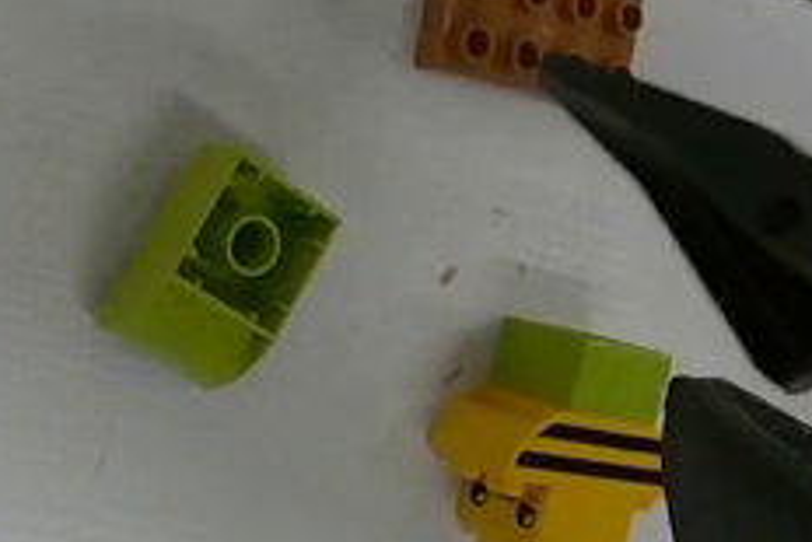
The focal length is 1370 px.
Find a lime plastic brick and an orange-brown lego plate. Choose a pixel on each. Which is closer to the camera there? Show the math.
Lime plastic brick: at (232, 250), depth ≈ 30.6 cm
Orange-brown lego plate: at (495, 12), depth ≈ 34.1 cm
Compare the depths: 30.6 < 34.1
Answer: lime plastic brick
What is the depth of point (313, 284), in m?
0.333
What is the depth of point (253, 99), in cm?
31.7
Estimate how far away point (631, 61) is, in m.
0.370
